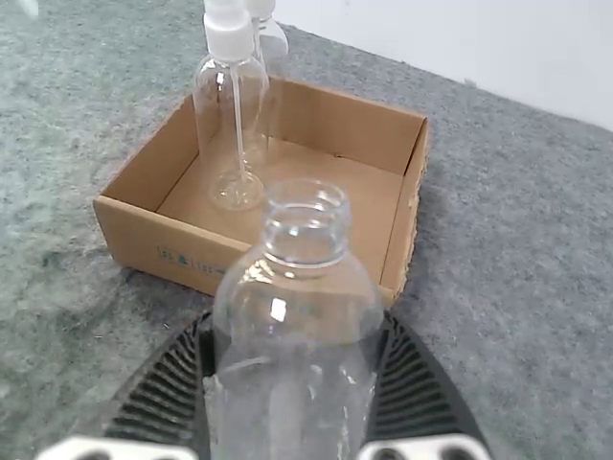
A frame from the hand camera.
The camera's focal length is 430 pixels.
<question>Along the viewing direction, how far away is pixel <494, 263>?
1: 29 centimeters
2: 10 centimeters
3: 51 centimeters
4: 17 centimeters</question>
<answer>1</answer>
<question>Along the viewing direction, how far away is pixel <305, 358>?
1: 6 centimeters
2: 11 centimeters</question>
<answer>2</answer>
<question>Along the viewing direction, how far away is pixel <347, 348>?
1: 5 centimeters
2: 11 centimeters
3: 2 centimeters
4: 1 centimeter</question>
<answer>2</answer>
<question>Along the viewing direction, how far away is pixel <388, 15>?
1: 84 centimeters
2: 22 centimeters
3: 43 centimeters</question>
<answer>3</answer>
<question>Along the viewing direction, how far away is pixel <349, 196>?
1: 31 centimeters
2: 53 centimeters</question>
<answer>1</answer>
